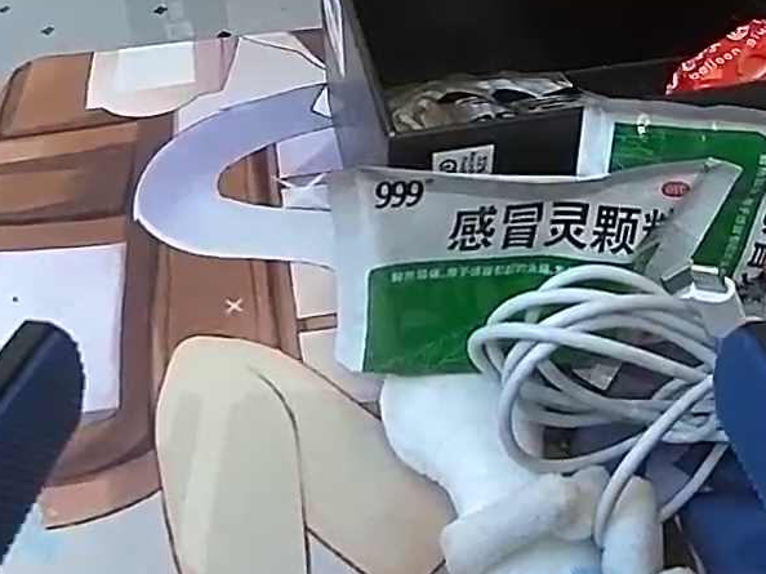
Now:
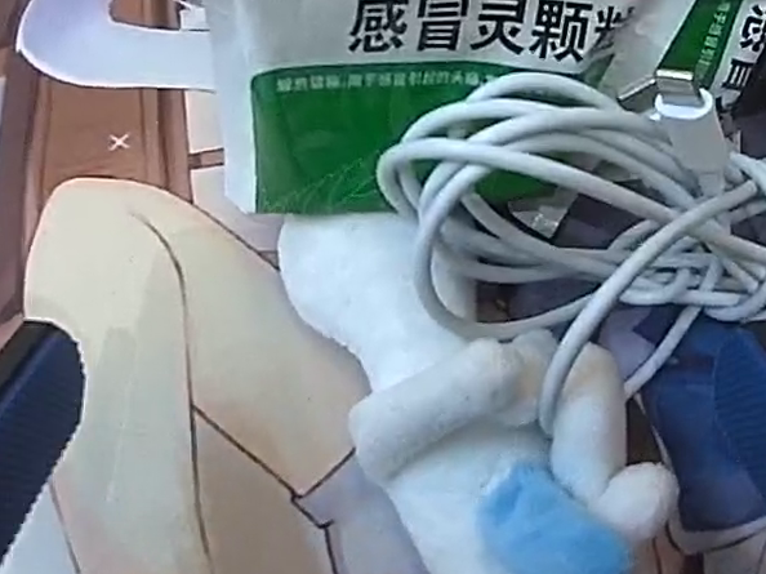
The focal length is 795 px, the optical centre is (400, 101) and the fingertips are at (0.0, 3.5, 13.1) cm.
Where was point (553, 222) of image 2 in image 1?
[607, 377]
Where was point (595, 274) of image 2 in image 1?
[641, 419]
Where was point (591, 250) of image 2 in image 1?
[637, 400]
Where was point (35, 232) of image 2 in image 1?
[162, 382]
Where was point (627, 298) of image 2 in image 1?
[667, 438]
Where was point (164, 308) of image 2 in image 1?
[280, 449]
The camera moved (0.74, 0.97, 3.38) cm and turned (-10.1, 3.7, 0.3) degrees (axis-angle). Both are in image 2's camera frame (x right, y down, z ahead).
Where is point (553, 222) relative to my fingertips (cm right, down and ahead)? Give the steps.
Match in image 1: (607, 377)
Lens distortion: too large to triangulate
Estimated depth ≈ 14.1 cm
Right of the camera = (x - centre x) * depth / focal length = (553 - 400) * 14.1 / 795 = 2.7 cm
Down from the camera = (y - centre y) * depth / focal length = (222 - 101) * 14.1 / 795 = 2.1 cm
Offset = (right, down, depth) - fingertips = (2.7, 2.1, 14.1) - (0.0, 3.5, 13.1) = (2.7, -1.4, 1.0) cm
Between the fingers? maybe
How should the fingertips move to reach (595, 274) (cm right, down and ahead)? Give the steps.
Match in image 1: (641, 419)
Lens distortion: too large to triangulate
Estimated depth ≈ 13.8 cm
Right of the camera ≈ 3.5 cm
Down from the camera ≈ 3.1 cm
Offset = (right, down, depth) - fingertips = (3.5, 3.1, 13.8) - (0.0, 3.5, 13.1) = (3.5, -0.4, 0.7) cm
Between the fingers? maybe
